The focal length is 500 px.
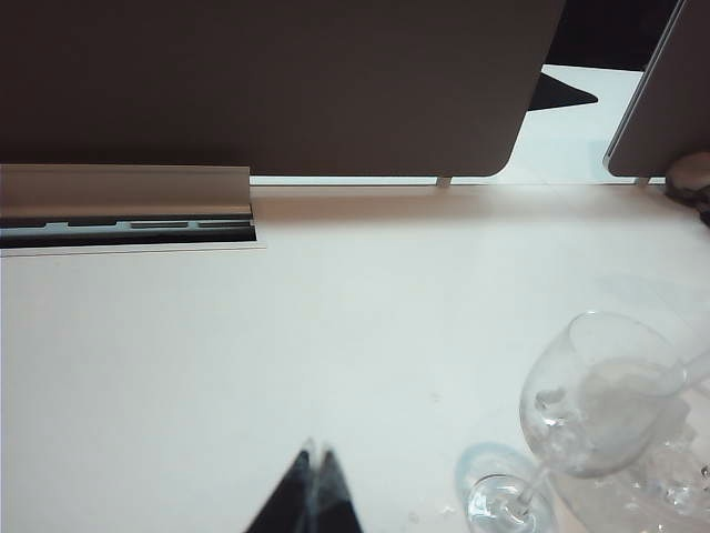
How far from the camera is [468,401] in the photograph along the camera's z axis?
492mm

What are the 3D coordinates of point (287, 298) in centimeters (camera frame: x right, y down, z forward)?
(-8.7, 3.4, 57.0)

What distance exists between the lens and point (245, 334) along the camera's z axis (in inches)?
20.45

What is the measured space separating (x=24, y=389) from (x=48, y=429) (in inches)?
2.03

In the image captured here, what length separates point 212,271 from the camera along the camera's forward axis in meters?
0.589

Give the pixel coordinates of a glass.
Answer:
(605, 393)

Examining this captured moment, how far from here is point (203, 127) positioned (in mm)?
664

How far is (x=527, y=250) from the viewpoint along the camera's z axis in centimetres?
71.6

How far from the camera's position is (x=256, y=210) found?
27.60 inches

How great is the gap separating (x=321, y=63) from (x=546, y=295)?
0.413 m

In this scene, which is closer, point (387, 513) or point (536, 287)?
point (387, 513)

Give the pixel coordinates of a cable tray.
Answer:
(128,212)

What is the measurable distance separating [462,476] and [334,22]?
0.528 m

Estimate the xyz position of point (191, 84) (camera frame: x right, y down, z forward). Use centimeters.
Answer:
(-21.4, -22.7, 62.7)

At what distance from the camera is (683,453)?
0.448 m

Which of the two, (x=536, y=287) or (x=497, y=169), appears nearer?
(x=536, y=287)

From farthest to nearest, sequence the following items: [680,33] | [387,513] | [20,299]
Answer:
[680,33]
[20,299]
[387,513]

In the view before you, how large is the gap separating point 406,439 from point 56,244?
456 millimetres

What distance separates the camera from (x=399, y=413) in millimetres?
469
